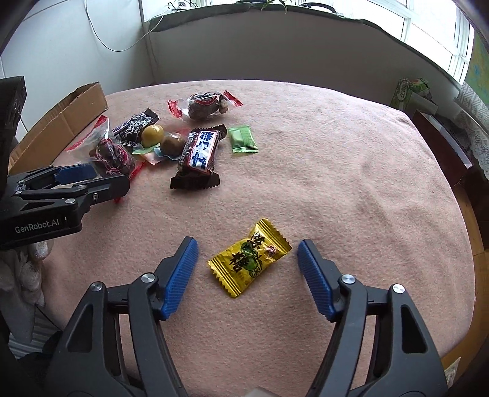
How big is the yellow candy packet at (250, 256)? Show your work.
Actual size ≈ 4.8 cm
Opposite edges: (219, 281), (280, 233)
Size in pixels = √((280 − 219)² + (281 − 233)²) = 78 px
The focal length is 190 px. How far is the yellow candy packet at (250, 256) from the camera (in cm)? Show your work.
Depth = focal length × actual size ÷ size in pixels = 190 × 4.8 ÷ 78 = 11.7 cm
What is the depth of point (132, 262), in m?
0.11
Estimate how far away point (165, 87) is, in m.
0.30
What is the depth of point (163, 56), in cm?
59.4
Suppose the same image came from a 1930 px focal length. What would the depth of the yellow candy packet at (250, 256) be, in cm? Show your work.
Depth = focal length × actual size ÷ size in pixels = 1930 × 4.8 ÷ 78 = 118.8 cm
